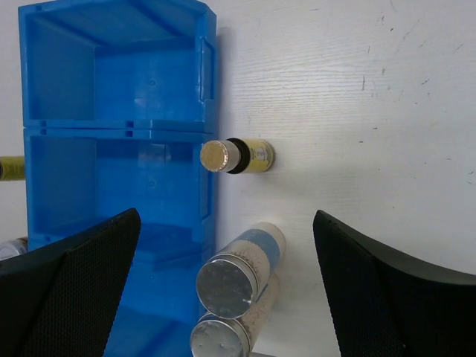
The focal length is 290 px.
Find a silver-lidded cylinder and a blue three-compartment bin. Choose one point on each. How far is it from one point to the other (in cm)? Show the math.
Silver-lidded cylinder: pixel (233, 278), depth ≈ 25.7 cm
Blue three-compartment bin: pixel (120, 74), depth ≈ 45.4 cm
Offset across the image ≈ 31.4 cm
Depth offset = 45.4 - 25.7 = 19.7 cm
Distance = √(offset across the image² + depth offset²) = √(31.4² + 19.7²) = 37.1 cm
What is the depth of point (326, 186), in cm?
36.9
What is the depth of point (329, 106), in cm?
36.0
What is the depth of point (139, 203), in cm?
46.3
